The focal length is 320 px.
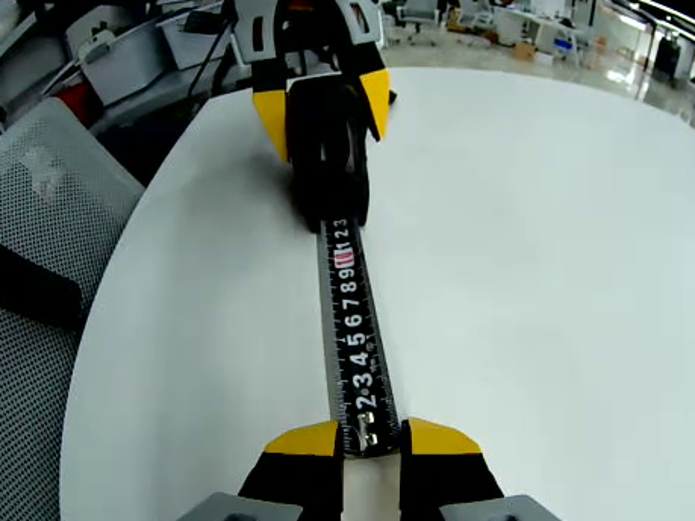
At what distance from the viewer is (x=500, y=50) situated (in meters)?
3.139

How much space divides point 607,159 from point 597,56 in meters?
5.157

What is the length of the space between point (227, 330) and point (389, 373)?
88 millimetres

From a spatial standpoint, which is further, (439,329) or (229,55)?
(229,55)

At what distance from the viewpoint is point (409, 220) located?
202 mm

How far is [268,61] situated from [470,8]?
487.9 centimetres

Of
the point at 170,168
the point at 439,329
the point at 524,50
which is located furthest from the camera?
the point at 524,50

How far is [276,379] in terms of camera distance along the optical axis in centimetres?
14.3

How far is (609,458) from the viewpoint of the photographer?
92 millimetres

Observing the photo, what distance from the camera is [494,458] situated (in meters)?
0.108

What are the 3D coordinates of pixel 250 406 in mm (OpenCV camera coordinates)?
(-46, 68, 135)

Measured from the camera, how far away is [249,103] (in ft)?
1.295

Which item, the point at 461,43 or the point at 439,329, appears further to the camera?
the point at 461,43

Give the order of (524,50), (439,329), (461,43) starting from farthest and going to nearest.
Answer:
(461,43), (524,50), (439,329)

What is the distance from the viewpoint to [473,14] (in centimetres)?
324.8

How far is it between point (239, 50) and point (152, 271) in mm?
159

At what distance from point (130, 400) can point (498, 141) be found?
0.347 m

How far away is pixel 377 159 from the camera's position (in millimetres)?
251

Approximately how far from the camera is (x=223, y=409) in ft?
0.439

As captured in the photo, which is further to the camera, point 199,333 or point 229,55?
point 229,55

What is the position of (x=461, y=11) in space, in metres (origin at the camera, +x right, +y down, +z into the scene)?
(1.492, -3.510, 3.273)

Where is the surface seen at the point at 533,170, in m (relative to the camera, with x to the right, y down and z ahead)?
(0.156, -0.078, 0.231)

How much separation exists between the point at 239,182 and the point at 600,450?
0.993 feet
